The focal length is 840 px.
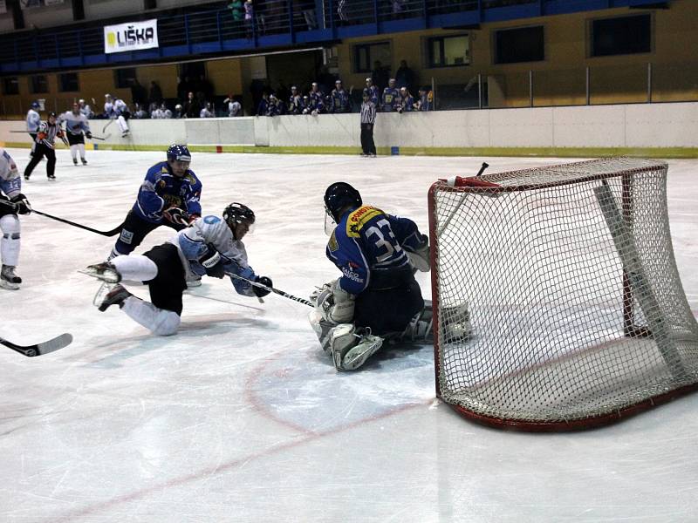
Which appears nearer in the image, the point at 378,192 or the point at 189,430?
the point at 189,430

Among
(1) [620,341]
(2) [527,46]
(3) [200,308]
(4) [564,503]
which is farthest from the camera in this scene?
(2) [527,46]

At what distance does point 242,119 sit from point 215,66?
5.36m

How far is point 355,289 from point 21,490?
6.03ft

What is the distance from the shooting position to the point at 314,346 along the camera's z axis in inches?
191

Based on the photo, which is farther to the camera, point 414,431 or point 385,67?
point 385,67

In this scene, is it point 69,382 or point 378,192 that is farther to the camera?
point 378,192

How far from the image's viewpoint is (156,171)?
6.81 meters

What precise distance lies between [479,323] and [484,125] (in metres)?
14.2

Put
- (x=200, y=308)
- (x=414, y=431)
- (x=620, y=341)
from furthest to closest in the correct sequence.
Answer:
(x=200, y=308) → (x=620, y=341) → (x=414, y=431)

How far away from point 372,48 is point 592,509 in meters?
20.6

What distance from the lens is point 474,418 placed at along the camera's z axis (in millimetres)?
3537

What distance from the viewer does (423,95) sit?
62.3 feet

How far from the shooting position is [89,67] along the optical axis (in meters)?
30.0

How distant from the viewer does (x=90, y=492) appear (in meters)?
3.04

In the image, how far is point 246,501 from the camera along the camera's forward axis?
9.62 feet

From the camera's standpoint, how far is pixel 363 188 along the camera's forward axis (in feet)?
41.2

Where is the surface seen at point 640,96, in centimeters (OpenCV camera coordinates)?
(534, -303, 1545)

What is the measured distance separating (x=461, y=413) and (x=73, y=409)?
5.98ft

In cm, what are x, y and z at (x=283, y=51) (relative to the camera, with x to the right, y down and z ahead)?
(-183, -589, 2370)

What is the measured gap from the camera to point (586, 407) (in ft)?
11.6

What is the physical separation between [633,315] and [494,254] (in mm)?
771

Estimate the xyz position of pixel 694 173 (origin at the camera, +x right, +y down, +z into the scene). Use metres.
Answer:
(5.09, -1.31, 12.45)
